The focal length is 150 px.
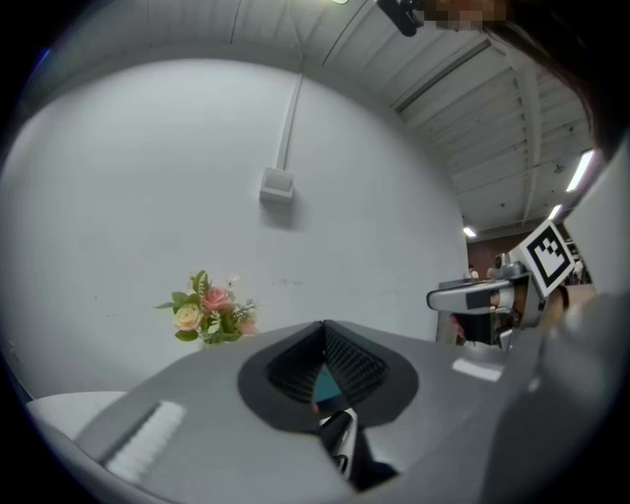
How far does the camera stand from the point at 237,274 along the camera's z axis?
33.7cm

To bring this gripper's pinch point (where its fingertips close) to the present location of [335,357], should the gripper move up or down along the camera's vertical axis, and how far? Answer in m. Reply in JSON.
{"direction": "down", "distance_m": 0.019}

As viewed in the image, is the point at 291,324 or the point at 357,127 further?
the point at 357,127

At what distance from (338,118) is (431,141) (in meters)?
1.50

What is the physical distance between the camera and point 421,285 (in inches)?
26.06

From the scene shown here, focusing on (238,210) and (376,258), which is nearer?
(238,210)

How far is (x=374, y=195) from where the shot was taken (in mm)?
570

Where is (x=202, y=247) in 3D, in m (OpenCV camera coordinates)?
(-0.279, -0.008, 0.309)

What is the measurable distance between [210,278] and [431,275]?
100.3 centimetres

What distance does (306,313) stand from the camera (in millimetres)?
398

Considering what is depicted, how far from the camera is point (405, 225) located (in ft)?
2.10

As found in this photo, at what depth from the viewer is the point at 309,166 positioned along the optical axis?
0.46m

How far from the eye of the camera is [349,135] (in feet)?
1.86

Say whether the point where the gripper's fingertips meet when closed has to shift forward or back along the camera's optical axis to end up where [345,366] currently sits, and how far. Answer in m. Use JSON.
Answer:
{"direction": "back", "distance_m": 0.034}

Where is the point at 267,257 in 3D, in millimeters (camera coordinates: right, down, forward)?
(-129, 17, 373)

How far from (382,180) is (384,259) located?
0.36 meters

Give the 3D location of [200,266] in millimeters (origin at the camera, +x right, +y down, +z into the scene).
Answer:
(-280, 37, 302)

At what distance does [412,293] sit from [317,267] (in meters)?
0.52

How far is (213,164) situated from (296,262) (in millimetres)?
369

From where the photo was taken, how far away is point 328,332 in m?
0.10

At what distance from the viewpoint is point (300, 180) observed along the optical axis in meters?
0.44

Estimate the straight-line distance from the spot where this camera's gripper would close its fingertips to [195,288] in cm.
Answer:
18.5

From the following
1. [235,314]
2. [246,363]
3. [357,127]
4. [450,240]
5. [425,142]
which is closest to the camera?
[246,363]

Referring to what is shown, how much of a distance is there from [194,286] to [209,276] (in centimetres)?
16.6

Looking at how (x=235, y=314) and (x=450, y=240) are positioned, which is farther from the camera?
(x=450, y=240)

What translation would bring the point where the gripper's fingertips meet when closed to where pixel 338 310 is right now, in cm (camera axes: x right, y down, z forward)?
(5.7, 13.3, 33.0)

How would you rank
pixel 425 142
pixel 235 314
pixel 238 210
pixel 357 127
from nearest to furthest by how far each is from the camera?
1. pixel 235 314
2. pixel 238 210
3. pixel 357 127
4. pixel 425 142
